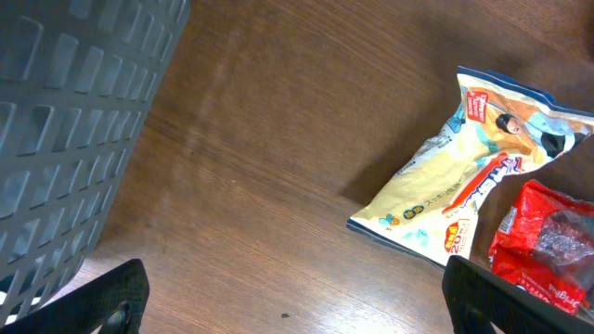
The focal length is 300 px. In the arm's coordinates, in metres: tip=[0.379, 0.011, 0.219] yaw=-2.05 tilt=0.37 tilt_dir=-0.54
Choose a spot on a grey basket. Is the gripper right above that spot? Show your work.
Grey basket: at (65, 122)
Going straight down, the gripper lands at: (290, 181)
Gap right in the picture ~ -0.127 m
Gap up in the picture ~ 0.051 m
Picture right, in the arm's axes = (cos(yaw), sin(yaw)) = (cos(-2.05), sin(-2.05)) = (-0.461, -0.887)
Picture up, in the arm's axes = (-sin(yaw), cos(yaw)) = (0.887, -0.461)
Move = gap right * picture right + gap up * picture up = -0.127 * (-0.461, -0.887) + 0.051 * (0.887, -0.461) = (0.104, 0.089) m
Goal = tip + move = (0.379, 0.011) + (0.104, 0.089) = (0.483, 0.100) m
Distance to move = sqrt(0.104**2 + 0.089**2) = 0.137 m
Lined up (within 0.02 m)? 0.137 >= 0.02, so no
